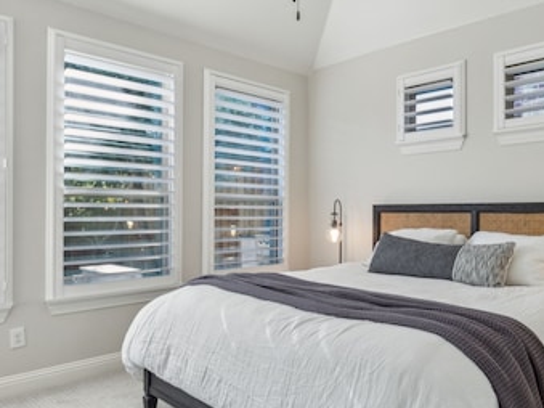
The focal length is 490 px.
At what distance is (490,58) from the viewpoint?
3649mm

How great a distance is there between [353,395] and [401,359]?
220mm

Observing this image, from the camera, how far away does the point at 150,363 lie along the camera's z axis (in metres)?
2.81

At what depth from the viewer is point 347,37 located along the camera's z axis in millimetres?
4719

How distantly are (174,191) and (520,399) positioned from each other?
3.24 meters

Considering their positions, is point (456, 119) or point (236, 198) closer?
point (456, 119)

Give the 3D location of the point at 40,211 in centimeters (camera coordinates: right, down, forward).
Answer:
(-154, 5, 370)

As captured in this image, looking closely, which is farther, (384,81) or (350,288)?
(384,81)

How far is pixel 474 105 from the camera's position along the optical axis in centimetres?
377

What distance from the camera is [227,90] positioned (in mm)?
4670

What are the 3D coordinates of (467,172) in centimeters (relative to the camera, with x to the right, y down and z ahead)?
(162, -26, 382)

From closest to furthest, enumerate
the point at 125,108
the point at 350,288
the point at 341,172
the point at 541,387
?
the point at 541,387 < the point at 350,288 < the point at 125,108 < the point at 341,172

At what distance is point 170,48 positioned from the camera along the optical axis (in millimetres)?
4306

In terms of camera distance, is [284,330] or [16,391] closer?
[284,330]

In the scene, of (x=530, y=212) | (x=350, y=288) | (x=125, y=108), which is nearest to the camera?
(x=350, y=288)

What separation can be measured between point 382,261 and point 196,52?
2.46m

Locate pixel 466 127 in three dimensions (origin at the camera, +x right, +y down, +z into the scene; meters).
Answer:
(1.61, -0.63, 3.82)

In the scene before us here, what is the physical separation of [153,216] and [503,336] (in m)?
3.06

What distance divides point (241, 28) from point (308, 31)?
2.33ft

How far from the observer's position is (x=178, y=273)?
432cm

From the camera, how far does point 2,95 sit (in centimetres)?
354

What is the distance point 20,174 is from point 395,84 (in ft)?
9.99

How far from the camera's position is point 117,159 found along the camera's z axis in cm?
400
